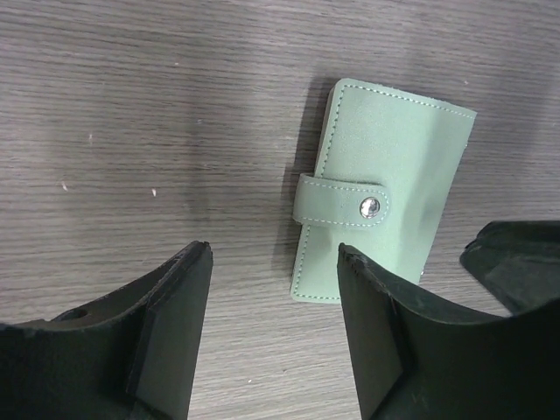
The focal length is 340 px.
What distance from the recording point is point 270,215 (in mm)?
168

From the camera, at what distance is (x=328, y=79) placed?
6.01 inches

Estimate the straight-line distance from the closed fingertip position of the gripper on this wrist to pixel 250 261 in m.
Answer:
0.027

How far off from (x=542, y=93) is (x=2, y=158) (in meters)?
0.259

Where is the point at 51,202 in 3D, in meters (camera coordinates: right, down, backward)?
(-0.094, -0.004, -0.139)

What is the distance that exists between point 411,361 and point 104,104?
135 millimetres

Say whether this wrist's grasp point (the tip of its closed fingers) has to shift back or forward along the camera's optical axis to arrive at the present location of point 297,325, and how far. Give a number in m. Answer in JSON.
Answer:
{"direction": "forward", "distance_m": 0.046}

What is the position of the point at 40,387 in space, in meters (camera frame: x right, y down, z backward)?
(-0.034, 0.025, -0.048)

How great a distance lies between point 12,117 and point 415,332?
151 millimetres

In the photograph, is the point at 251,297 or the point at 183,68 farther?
the point at 251,297

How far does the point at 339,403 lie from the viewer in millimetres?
227

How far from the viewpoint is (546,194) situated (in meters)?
0.213

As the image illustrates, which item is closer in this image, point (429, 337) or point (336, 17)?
point (429, 337)

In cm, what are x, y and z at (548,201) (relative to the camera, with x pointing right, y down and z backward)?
(17.0, -0.7, -21.5)

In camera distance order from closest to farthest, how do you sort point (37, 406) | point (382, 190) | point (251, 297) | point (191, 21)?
point (37, 406), point (191, 21), point (382, 190), point (251, 297)

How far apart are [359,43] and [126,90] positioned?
0.329ft

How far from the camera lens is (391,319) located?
81 mm

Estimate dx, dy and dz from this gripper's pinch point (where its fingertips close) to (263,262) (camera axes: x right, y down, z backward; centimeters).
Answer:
(-0.5, 0.8, -2.6)

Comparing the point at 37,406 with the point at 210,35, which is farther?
the point at 210,35

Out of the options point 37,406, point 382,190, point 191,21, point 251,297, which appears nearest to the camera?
point 37,406

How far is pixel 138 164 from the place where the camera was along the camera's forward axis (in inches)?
5.65

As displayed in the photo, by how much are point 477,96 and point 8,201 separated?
221mm

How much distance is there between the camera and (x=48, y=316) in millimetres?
155

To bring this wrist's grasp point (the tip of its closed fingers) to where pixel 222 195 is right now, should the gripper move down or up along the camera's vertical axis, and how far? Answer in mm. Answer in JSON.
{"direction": "up", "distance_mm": 26}

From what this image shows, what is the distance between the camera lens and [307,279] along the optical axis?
0.562 ft

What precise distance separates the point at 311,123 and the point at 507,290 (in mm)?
107

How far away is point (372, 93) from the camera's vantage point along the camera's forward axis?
14.4 centimetres
